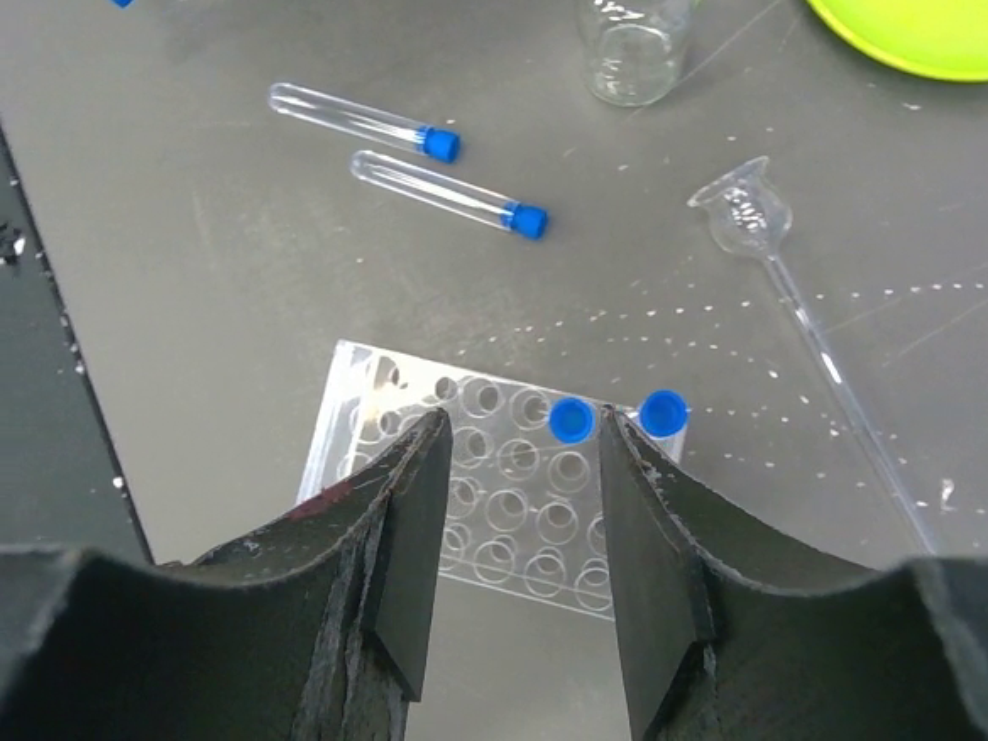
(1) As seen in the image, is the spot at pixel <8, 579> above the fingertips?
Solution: no
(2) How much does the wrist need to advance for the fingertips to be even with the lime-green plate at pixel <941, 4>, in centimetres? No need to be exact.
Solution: about 21 cm
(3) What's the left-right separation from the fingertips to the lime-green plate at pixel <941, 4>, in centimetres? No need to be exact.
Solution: right: 17 cm
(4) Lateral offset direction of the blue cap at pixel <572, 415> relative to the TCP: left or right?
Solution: right
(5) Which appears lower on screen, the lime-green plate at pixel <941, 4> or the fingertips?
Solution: the fingertips
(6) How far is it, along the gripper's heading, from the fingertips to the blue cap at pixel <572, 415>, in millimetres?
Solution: about 26 mm
